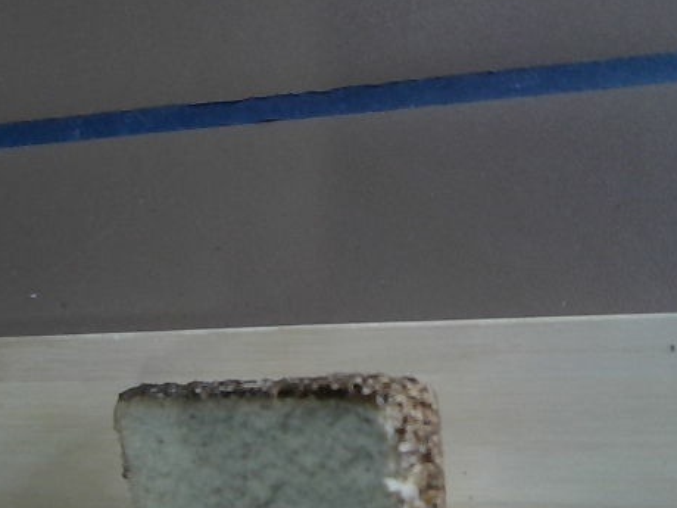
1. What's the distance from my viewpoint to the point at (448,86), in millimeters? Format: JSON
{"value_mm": 239}
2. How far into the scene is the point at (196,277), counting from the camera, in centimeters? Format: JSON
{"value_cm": 24.7}
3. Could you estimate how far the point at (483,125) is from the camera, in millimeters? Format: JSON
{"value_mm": 235}
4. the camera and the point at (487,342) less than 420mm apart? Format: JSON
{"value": true}
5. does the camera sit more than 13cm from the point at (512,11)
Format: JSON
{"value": true}
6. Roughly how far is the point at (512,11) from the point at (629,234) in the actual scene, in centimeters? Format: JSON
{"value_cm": 8.7}
